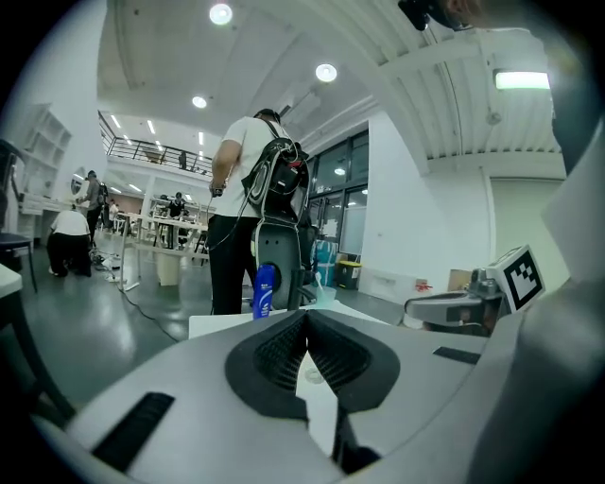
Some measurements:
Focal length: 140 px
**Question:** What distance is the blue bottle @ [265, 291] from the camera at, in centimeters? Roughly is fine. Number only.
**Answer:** 37

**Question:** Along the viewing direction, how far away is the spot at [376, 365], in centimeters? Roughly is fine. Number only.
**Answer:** 4

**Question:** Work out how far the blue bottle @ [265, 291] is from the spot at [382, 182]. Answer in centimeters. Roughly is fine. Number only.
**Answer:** 341

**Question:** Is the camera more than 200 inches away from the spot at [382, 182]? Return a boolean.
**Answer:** false

